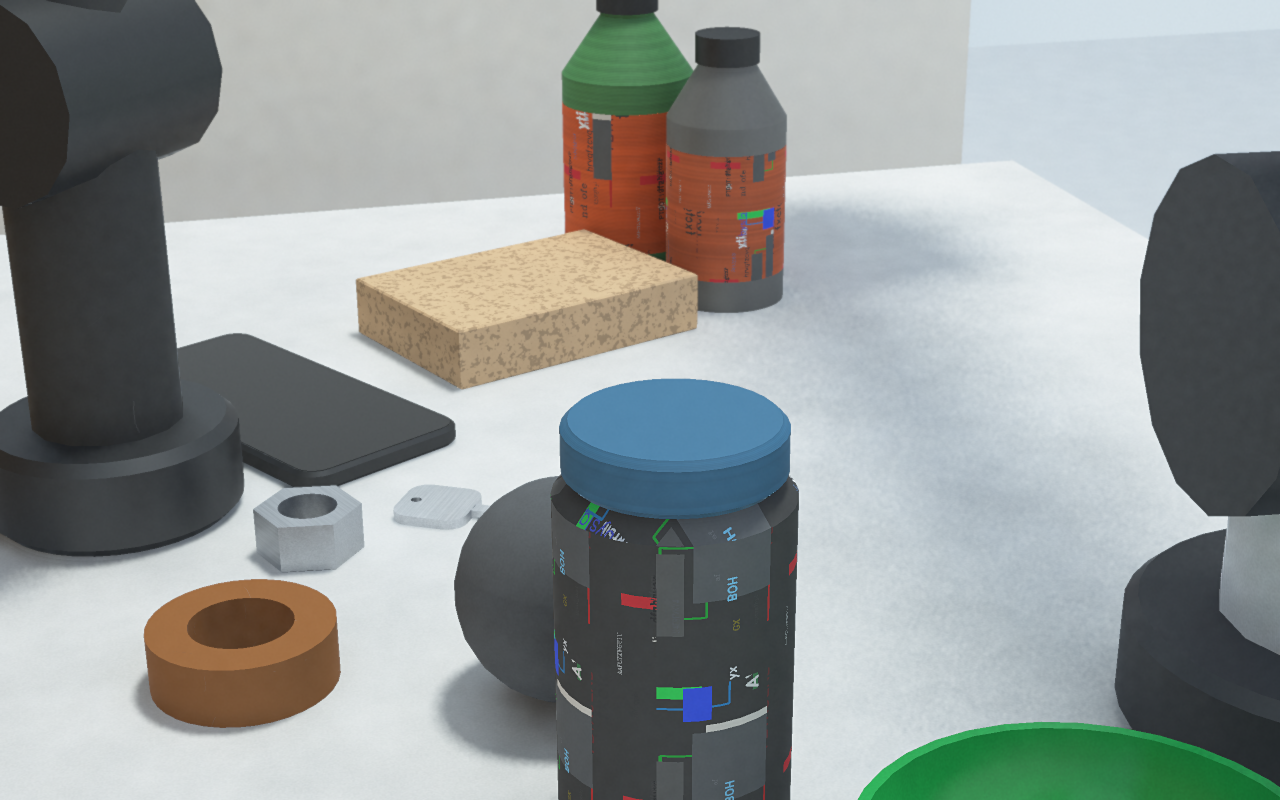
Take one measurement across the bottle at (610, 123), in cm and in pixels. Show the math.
Real size ≈ 5.1 cm
Edges: (562, 116), (665, 131)
Size in pixels = √((665 − 562)² + (131 − 116)²) = 104 px
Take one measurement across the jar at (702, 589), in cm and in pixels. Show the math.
Real size ≈ 6.0 cm
Edges: (553, 589), (795, 589)
Size in pixels = 795 − 553 = 242 px
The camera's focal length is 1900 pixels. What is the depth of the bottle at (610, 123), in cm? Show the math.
Depth = focal length × real size / size in pixels = 1900 × 5.1 / 104 = 93.2 cm
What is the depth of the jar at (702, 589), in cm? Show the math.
Depth = focal length × real size / size in pixels = 1900 × 6.0 / 242 = 47.1 cm
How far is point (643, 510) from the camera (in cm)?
44.5
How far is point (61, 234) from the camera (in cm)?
62.8
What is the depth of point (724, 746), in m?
0.468
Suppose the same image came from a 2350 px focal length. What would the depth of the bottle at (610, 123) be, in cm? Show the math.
Depth = focal length × real size / size in pixels = 2350 × 5.1 / 104 = 115.2 cm
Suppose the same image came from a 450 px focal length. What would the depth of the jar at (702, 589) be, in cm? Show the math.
Depth = focal length × real size / size in pixels = 450 × 6.0 / 242 = 11.2 cm
